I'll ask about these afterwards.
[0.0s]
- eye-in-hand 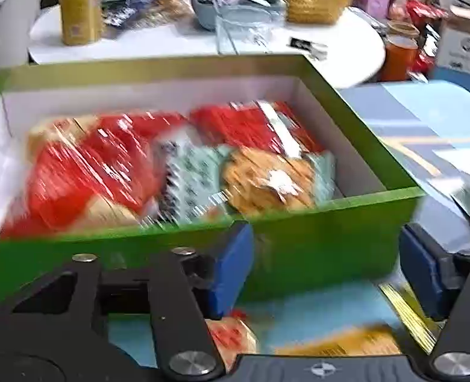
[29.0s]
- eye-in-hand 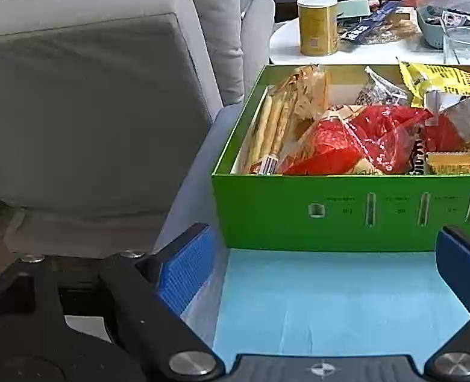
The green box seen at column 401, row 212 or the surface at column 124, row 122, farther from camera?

surface at column 124, row 122

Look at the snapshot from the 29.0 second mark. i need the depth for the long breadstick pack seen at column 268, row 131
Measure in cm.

35.5

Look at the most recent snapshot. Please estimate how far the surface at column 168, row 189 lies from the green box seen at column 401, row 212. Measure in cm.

52.5

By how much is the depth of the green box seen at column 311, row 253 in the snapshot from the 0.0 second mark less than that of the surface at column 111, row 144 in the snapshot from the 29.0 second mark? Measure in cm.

39.8

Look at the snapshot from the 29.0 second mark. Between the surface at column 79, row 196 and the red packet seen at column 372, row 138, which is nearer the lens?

red packet seen at column 372, row 138

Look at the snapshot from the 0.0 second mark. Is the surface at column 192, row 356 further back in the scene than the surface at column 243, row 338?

No

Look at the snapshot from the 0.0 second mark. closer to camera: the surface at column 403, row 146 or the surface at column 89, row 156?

surface at column 89, row 156

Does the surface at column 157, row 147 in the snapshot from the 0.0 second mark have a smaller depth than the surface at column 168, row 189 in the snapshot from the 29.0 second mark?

Yes

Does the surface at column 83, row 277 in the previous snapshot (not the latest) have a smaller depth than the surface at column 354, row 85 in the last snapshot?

Yes

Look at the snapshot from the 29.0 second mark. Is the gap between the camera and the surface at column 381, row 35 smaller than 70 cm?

No

